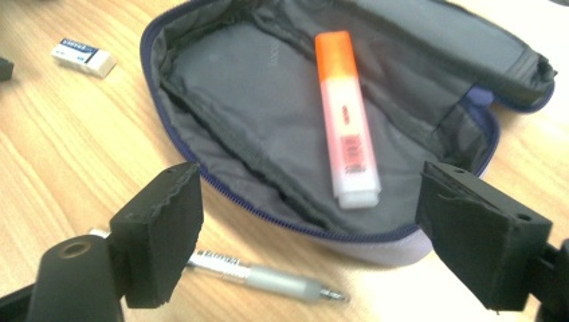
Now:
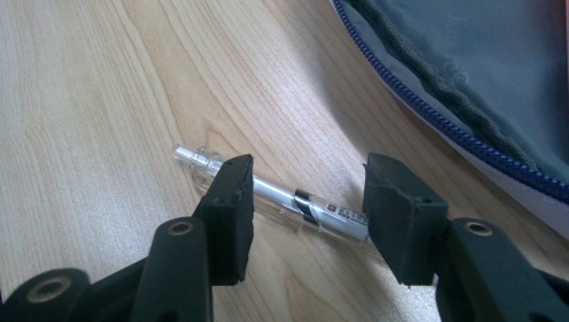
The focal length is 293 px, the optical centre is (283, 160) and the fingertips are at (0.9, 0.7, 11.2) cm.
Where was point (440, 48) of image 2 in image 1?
[253, 137]
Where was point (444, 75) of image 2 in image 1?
[257, 156]
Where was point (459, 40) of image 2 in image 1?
[265, 127]
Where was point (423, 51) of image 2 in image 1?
[242, 141]
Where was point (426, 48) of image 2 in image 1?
[244, 139]
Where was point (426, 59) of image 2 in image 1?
[244, 147]
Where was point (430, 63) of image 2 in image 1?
[247, 150]
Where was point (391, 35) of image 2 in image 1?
[218, 136]
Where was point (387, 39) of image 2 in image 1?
[215, 139]
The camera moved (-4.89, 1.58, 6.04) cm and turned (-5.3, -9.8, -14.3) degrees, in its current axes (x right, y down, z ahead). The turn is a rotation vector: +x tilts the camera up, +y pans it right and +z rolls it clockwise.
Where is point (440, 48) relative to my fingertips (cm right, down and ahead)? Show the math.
In image 1: (253, 137)
Lens distortion: small
With the camera's turn undone = (253, 137) rotated by (5.3, 9.8, 14.3) degrees = (313, 109)
Shift in x = 313 − 440 = -127 px
Pixels from centre = 313 − 283 = 30 px
Depth = (focal length × move right − pixels from centre × move ahead) ÷ shift = (293 × (-4.89) − 30 × 6.04) ÷ (-127) = (-1432.77 − 181.2) ÷ (-127) = -1613.97 ÷ (-127) = 12.7 cm
Right of the camera = (x − centre x) × depth ÷ focal length = (440 − 283) × 12.7 ÷ 293 = 6.8 cm
Down from the camera = (y − centre y) × depth ÷ focal length = (48 − 160) × 12.7 ÷ 293 = -4.9 cm
From the fingertips = (right, down, depth) − fingertips = (6.8, -4.9, 12.7) − (0.9, 0.7, 11.2) = (5.9, -5.6, 1.5) cm
Is that point where the fingertips would close? no
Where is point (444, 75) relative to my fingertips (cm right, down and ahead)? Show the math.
In image 1: (257, 156)
Lens distortion: small
With the camera's turn undone = (257, 156) rotated by (5.3, 9.8, 14.3) degrees = (312, 129)
Shift in x = 312 − 444 = -132 px
Pixels from centre = 312 − 283 = 29 px
Depth = (focal length × move right − pixels from centre × move ahead) ÷ shift = (293 × (-4.89) − 29 × 6.04) ÷ (-132) = (-1432.77 − 175.16) ÷ (-132) = -1607.93 ÷ (-132) = 12.2 cm
Right of the camera = (x − centre x) × depth ÷ focal length = (444 − 283) × 12.2 ÷ 293 = 6.7 cm
Down from the camera = (y − centre y) × depth ÷ focal length = (75 − 160) × 12.2 ÷ 293 = -3.5 cm
From the fingertips = (right, down, depth) − fingertips = (6.7, -3.5, 12.2) − (0.9, 0.7, 11.2) = (5.8, -4.2, 1.0) cm
Is that point where the fingertips would close? no
